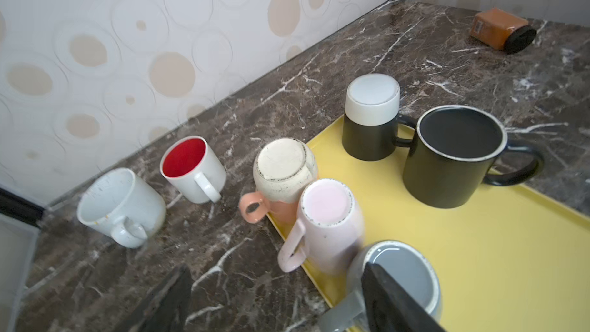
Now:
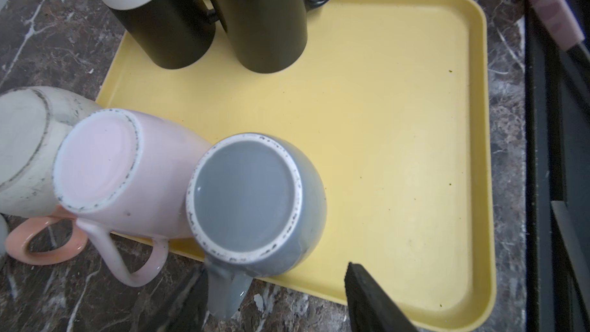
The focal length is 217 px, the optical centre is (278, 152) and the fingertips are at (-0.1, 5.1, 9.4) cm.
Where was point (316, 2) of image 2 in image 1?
[492, 181]
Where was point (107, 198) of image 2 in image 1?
[326, 224]
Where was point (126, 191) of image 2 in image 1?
[335, 228]
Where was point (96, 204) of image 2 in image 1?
[319, 223]
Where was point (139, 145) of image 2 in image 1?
[350, 211]
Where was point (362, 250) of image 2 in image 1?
out of view
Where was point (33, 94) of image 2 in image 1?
[301, 147]
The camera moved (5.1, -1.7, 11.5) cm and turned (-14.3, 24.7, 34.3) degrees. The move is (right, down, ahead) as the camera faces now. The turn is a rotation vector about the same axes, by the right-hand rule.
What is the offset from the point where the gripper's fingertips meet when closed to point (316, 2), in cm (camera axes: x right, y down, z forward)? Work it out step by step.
Same point in image 1: (492, 181)
Lens distortion: small, but non-square pixels can throw off triangulation
Estimated depth ~ 21.4 cm
Right of the camera ~ 3.8 cm
Down from the camera ~ -13.8 cm
From the fingertips = (right, down, depth) - fingertips = (3.8, -13.8, 21.4) - (-0.1, 5.1, 9.4) = (3.9, -18.9, 12.0) cm
Between the fingers? no
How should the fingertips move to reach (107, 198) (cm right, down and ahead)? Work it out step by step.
Same point in image 1: (326, 224)
Lens distortion: small
Corrected for the turn = (326, 224) rotated by (14.3, -24.7, -34.3) degrees = (251, 159)
Parallax in x = 251 - 107 = 144 px
Pixels from centre = 251 - 278 = -27 px
Depth = (focal length * move right - pixels from centre * move ahead) / parallax = (217 * 5.1 - (-27) * 11.5) / 144 = (1106.7 - (-310.5)) / 144 = 1417.2 / 144 = 9.8 cm
Right of the camera = (x - centre x) * depth / focal length = (107 - 278) * 9.8 / 217 = -7.7 cm
Down from the camera = (y - centre y) * depth / focal length = (198 - 152) * 9.8 / 217 = 2.1 cm
From the fingertips = (right, down, depth) - fingertips = (-7.7, 2.1, 9.8) - (-0.1, 5.1, 9.4) = (-7.6, -3.0, 0.4) cm
Between the fingers? no
